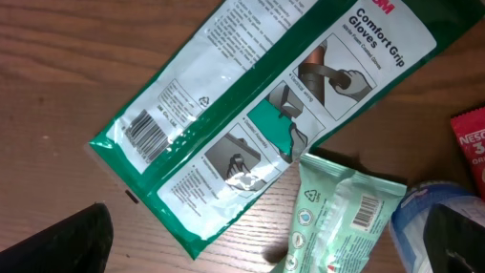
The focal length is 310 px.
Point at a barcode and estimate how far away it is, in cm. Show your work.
Pixel: (147, 137)
Opposite edges: (133, 120), (160, 153)
Apparent size = √((160 - 133)² + (153 - 120)²) = 43 px
Real size ≈ 3.6 cm
Depth = focal length × real size / apparent size = 310 × 3.6 / 43 = 26.0 cm
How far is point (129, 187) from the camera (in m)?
0.271
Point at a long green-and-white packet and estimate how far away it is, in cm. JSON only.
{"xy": [348, 200], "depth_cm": 23.6}
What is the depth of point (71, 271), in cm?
7.9
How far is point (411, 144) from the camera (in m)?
0.243
